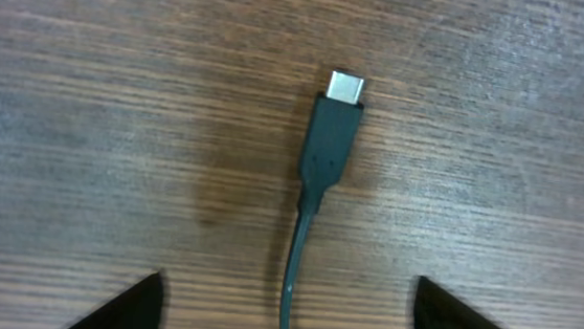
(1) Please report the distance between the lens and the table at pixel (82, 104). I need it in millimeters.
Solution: 84 millimeters, roughly.
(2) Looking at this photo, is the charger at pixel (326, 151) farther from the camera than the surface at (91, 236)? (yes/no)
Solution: No
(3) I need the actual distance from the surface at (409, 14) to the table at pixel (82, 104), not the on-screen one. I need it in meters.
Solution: Somewhere around 0.082 meters.
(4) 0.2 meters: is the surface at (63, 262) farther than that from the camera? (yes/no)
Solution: No
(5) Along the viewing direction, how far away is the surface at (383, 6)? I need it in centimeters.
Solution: Estimated at 7.5 centimeters.
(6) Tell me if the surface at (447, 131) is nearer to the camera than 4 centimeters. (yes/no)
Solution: No
